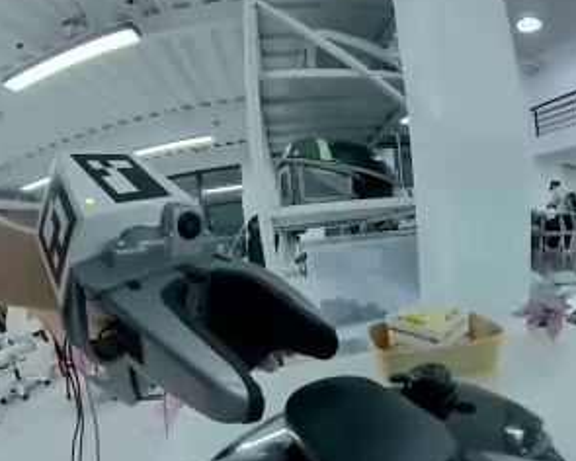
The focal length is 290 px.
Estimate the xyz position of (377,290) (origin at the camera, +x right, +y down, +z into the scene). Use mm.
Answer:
(318, 208, 1006)

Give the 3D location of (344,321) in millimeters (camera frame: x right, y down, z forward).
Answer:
(196, 321, 1002)

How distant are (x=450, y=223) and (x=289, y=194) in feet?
1.772

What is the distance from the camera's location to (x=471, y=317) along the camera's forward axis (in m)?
0.340

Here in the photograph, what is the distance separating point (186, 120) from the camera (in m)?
4.430

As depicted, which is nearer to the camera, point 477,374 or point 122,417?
point 477,374

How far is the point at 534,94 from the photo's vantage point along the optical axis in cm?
546.4

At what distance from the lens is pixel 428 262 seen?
0.764 m

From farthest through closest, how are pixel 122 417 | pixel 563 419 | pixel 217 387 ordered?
pixel 122 417 → pixel 563 419 → pixel 217 387

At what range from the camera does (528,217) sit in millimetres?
625

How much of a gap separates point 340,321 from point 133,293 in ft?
3.078

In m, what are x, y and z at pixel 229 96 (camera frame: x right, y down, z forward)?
(-0.823, -1.809, 4.107)

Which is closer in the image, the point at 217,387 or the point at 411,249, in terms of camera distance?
the point at 217,387

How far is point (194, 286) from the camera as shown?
0.626 feet

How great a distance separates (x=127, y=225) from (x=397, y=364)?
0.286 m

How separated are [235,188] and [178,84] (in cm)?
237.3

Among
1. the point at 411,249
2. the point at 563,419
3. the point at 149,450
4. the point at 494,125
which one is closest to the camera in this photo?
the point at 563,419

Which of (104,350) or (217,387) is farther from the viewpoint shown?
(104,350)

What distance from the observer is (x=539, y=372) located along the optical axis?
0.758 ft

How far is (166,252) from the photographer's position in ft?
0.608

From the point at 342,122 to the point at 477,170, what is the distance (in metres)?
0.822

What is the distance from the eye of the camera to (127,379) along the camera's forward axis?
0.167 m

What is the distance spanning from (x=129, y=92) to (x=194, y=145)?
1.349 meters
